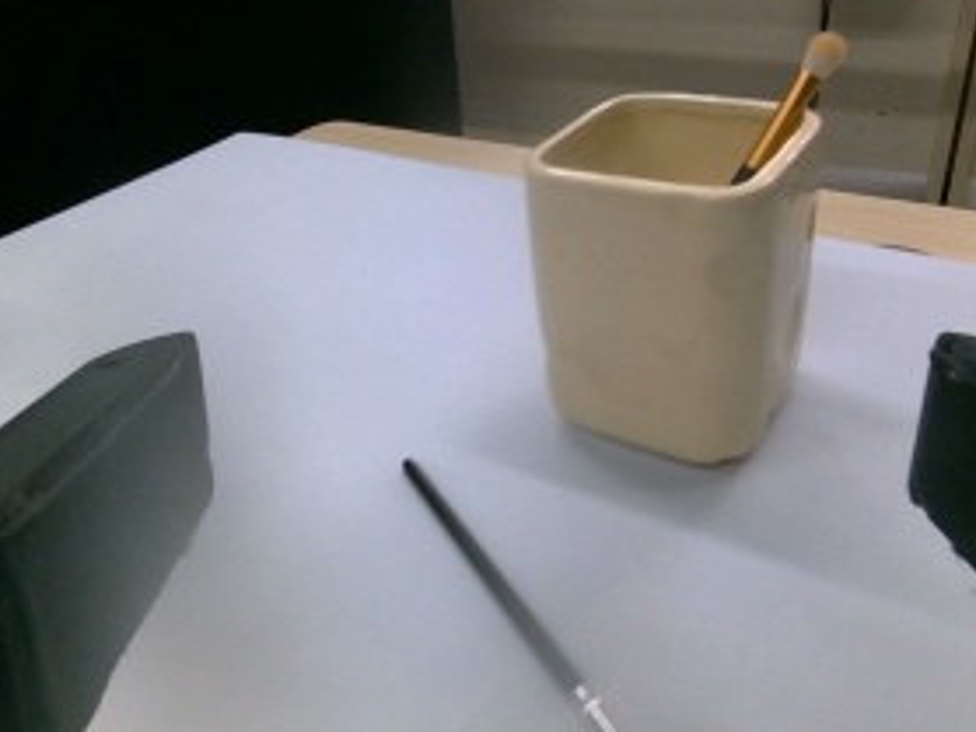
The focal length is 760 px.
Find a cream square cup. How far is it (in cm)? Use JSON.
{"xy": [669, 281], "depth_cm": 22.9}
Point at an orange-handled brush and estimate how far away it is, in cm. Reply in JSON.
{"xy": [792, 103], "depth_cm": 25.4}
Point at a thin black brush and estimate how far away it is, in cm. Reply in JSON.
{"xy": [505, 593], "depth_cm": 23.7}
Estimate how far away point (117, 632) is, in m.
0.072
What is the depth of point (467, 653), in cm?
22.4
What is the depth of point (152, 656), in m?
0.236
